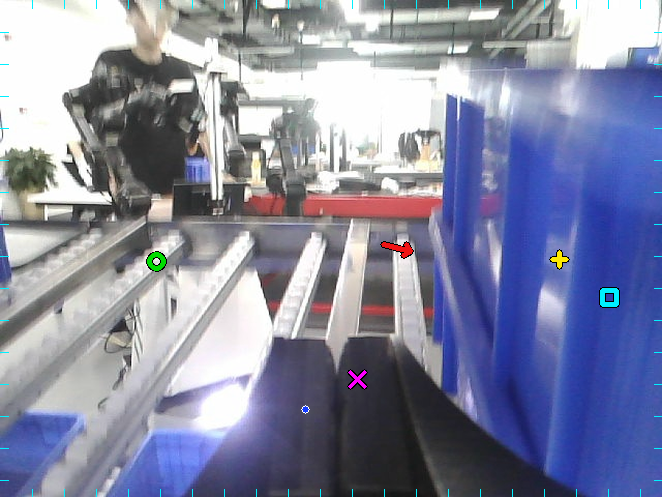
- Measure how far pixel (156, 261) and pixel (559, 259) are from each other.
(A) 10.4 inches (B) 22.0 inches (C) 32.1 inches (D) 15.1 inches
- (C) 32.1 inches
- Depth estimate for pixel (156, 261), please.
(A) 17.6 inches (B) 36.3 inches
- (B) 36.3 inches
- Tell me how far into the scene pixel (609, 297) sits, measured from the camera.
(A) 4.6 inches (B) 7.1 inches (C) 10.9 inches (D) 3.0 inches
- (B) 7.1 inches
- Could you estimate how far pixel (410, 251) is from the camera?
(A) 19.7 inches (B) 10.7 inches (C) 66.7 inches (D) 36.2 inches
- (D) 36.2 inches
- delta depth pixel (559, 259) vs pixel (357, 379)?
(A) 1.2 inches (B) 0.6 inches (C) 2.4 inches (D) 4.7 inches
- (D) 4.7 inches
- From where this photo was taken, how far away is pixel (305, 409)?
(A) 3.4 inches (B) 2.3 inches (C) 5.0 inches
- (A) 3.4 inches
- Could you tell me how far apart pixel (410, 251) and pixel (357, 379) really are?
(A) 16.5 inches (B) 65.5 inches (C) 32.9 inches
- (C) 32.9 inches
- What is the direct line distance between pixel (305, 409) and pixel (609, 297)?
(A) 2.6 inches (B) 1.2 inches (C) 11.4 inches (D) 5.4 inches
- (D) 5.4 inches
